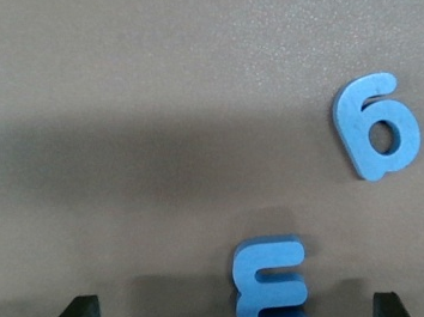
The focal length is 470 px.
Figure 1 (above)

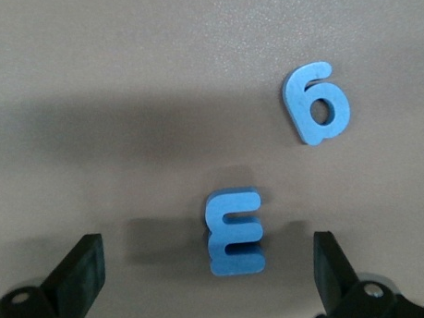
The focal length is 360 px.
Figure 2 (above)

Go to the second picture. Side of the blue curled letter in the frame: right.
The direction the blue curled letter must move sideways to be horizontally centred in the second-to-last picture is left.
